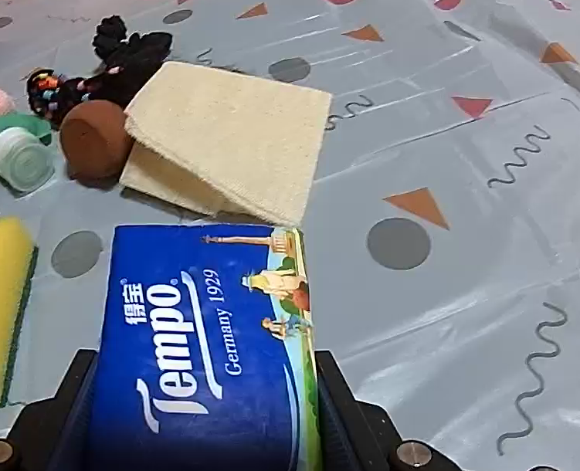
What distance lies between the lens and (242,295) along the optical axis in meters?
0.115

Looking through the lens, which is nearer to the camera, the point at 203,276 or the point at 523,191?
the point at 203,276

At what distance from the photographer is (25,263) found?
0.225 metres

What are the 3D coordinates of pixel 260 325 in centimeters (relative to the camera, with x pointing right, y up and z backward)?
(-0.7, -2.1, -11.1)

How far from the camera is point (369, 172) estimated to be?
258mm

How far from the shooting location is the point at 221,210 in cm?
24.2

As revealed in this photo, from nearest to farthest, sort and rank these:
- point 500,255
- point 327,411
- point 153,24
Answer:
point 327,411 < point 500,255 < point 153,24

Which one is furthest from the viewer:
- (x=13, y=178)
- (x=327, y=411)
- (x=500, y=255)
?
(x=13, y=178)

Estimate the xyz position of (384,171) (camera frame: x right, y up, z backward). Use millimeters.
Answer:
(53, 34, -257)

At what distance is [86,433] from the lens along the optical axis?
8.7cm

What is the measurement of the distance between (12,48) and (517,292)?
2.047 ft

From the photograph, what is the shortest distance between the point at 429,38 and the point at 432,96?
73 mm

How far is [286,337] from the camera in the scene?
0.362 feet

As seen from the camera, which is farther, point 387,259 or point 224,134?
point 224,134

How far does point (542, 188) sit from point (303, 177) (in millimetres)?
133

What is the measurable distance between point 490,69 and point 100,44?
29.9 centimetres

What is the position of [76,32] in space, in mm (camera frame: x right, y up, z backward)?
(-260, 260, -516)

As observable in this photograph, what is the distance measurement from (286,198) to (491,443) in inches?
5.77

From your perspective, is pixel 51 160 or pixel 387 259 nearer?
pixel 387 259

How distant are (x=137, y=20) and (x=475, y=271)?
41.2cm

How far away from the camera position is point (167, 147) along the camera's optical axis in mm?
232

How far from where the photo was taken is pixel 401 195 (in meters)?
0.244

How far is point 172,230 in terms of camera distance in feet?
0.406
